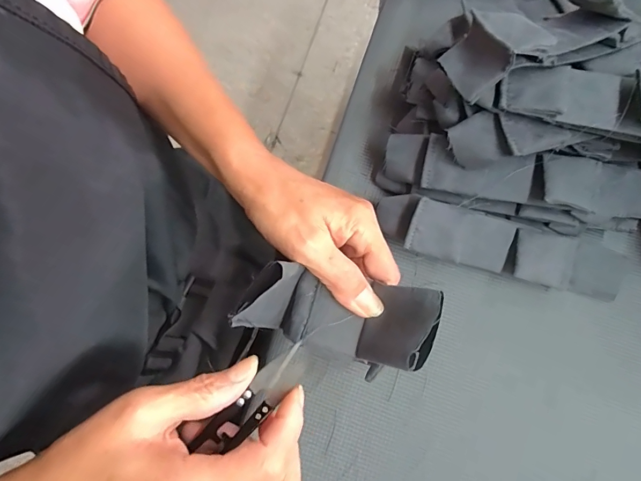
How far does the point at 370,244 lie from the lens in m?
0.22

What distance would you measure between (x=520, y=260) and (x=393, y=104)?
19.2 centimetres

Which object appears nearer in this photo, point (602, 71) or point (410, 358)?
point (410, 358)

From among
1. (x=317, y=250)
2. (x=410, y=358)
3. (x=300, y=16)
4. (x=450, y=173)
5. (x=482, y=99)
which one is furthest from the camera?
(x=300, y=16)

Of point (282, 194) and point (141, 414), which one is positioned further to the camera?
point (282, 194)

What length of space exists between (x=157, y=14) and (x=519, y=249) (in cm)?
32.5

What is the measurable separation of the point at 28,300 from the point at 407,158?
273mm

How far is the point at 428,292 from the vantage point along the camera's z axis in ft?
0.63

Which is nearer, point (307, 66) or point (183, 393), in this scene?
point (183, 393)

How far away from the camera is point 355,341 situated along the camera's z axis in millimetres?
216

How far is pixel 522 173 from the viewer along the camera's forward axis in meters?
0.32

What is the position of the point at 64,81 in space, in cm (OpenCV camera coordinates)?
(-10.7, -6.7, 17.5)

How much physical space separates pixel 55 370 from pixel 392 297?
169 millimetres

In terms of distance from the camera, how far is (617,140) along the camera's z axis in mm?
290

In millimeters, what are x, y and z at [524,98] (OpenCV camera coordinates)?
(148, -103, 268)

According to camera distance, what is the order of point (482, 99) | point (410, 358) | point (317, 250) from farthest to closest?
point (482, 99), point (317, 250), point (410, 358)

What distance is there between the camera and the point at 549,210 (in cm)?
31.8

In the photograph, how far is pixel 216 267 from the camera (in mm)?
352

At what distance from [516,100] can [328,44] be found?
4.570ft

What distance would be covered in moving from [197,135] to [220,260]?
0.14 meters

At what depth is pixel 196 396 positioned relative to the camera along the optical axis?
188 mm

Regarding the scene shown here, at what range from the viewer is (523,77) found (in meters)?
0.27

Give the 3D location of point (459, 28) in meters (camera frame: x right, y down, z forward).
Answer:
(0.121, -0.182, 0.324)
